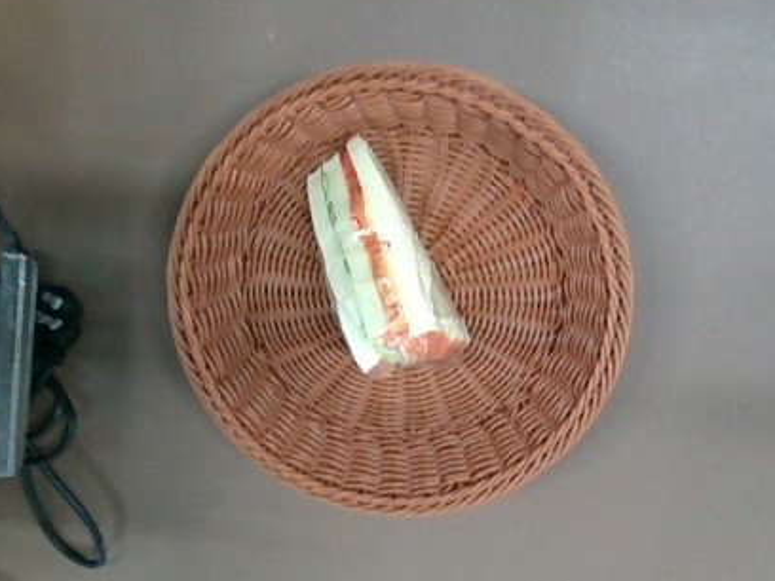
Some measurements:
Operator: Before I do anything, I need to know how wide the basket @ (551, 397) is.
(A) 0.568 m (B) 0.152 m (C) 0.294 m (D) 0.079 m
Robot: C
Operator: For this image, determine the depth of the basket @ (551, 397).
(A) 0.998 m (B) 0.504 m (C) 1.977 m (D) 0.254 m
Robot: B
